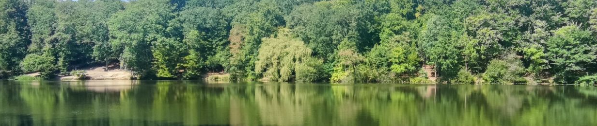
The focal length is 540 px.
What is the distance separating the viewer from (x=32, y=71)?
67.9 meters

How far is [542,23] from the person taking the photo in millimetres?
46673

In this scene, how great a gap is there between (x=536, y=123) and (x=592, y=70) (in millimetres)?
34303

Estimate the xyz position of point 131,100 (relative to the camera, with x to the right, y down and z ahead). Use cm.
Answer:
(-845, 189, 2736)

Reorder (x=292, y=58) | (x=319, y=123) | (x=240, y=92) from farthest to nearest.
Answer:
(x=292, y=58) > (x=240, y=92) > (x=319, y=123)

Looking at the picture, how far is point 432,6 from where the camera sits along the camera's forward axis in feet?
195

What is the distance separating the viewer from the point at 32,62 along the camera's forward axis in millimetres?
66106

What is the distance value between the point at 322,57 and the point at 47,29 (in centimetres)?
3798

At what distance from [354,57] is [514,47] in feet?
47.8

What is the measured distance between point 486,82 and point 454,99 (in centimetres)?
2229

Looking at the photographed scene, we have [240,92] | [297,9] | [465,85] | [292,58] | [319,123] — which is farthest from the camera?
[297,9]

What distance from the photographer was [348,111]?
68.7 ft

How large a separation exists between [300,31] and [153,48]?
753 inches

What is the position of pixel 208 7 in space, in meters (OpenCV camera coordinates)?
(-13.34, -8.16, 80.10)

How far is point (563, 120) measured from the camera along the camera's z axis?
57.0 feet

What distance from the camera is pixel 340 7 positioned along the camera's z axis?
6138cm

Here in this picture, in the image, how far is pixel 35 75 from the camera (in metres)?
66.3

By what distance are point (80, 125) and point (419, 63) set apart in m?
42.1

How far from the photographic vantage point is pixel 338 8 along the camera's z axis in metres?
61.5

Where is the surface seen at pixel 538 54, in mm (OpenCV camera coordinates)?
(20441, -745, 45393)

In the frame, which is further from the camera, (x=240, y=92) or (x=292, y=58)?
(x=292, y=58)

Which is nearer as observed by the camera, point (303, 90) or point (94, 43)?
point (303, 90)
